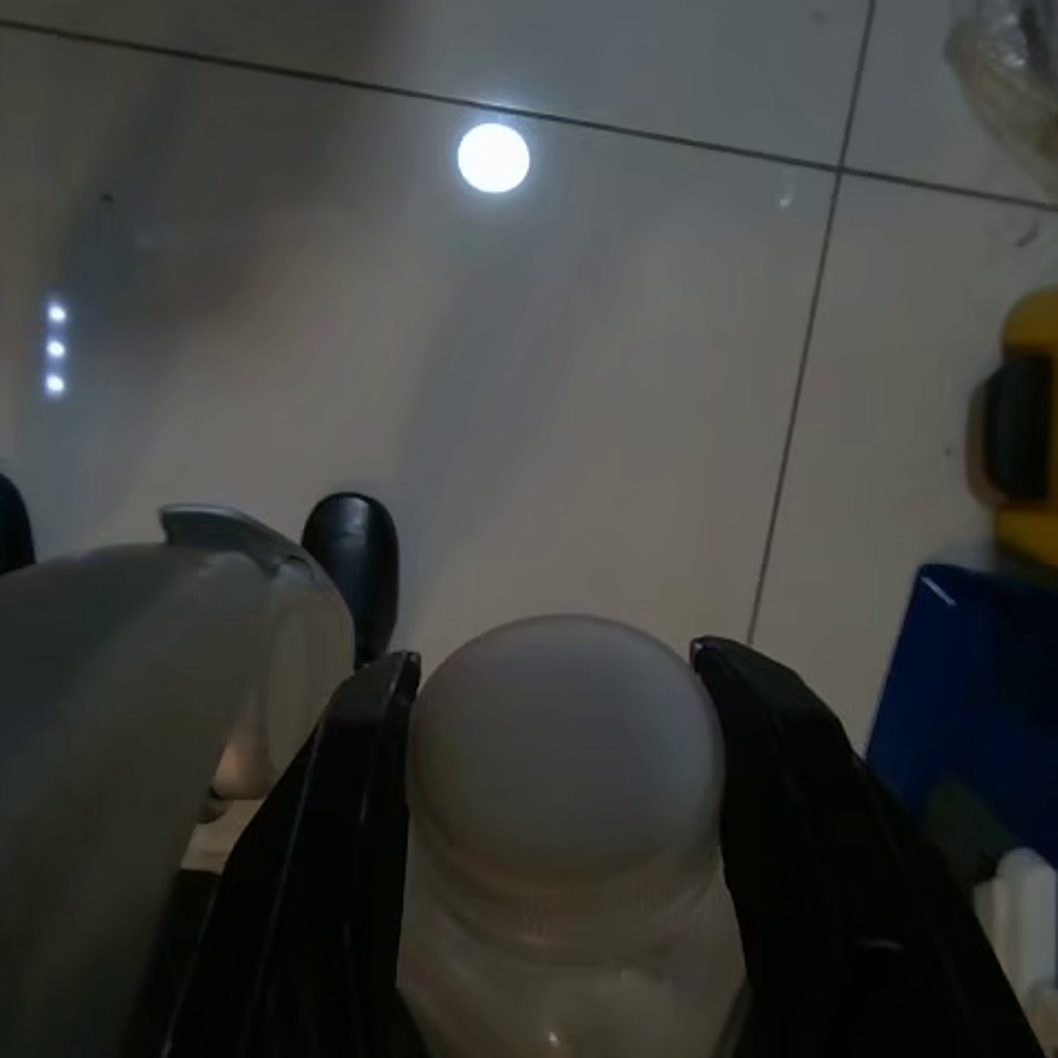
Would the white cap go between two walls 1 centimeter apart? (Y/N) N
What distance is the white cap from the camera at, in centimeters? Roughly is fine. 9 centimeters
